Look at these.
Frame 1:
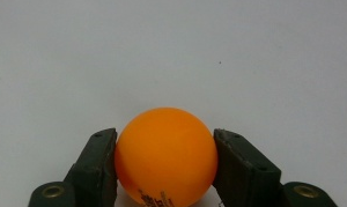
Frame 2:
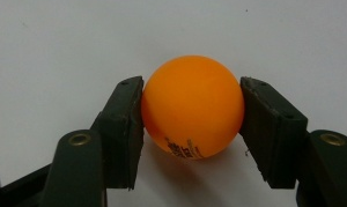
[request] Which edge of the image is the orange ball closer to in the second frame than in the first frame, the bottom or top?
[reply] Top
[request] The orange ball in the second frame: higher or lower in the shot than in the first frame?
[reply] Higher
